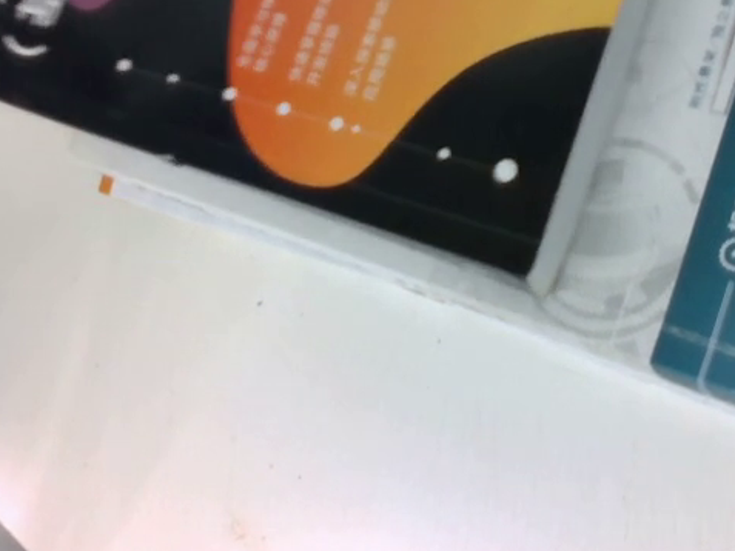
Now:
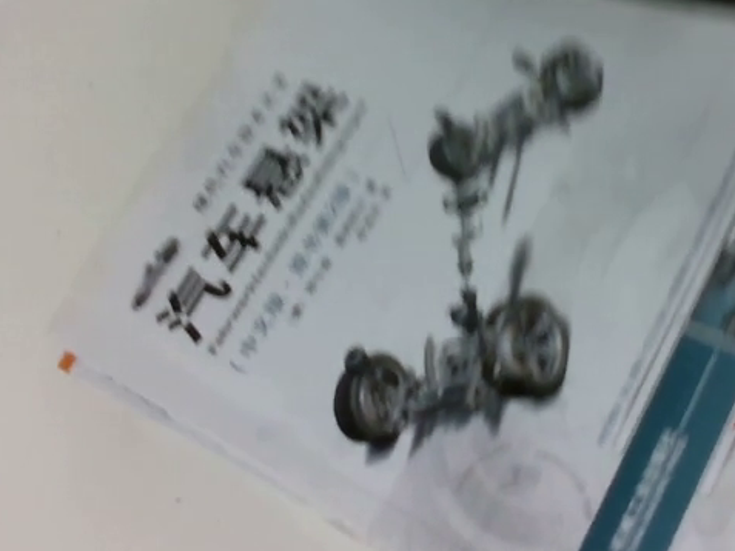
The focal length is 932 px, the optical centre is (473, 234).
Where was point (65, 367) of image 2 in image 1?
[105, 189]
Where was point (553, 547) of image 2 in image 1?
[655, 249]
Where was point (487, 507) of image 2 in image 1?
[565, 221]
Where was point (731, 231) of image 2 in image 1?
out of view
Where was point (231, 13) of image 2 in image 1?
out of view
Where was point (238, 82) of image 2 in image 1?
out of view
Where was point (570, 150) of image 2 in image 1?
out of view
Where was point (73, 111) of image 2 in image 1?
out of view
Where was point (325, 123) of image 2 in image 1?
out of view
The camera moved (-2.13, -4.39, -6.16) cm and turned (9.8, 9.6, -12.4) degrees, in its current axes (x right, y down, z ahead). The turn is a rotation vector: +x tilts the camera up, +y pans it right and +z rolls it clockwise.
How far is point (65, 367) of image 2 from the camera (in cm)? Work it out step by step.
Same point in image 1: (105, 189)
Lens distortion: small
With the camera's turn undone = (105, 189) rotated by (-9.8, -9.6, 12.4) degrees = (-86, 248)
Disparity in x = -86 - 65 = -151 px
Pixels from centre = -86 - 473 = -559 px
Depth = (focal length * move right - pixels from centre * move ahead) / disparity = (932 * (-2.13) - (-559) * (-6.16)) / (-151) = (-1985.16 - 3443.44) / (-151) = -5428.6 / (-151) = 36.0 cm
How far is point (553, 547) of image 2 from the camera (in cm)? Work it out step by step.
Same point in image 1: (655, 249)
Lens distortion: small
With the camera's turn undone = (655, 249) rotated by (-9.8, -9.6, 12.4) degrees = (475, 430)
Disparity in y = 430 - 547 = -117 px
Pixels from centre = 430 - 234 = 196 px
Depth = (focal length * move down - pixels from centre * move ahead) / disparity = (932 * (-4.39) - 196 * (-6.16)) / (-117) = (-4091.48 - (-1207.36)) / (-117) = -2884.12 / (-117) = 24.7 cm
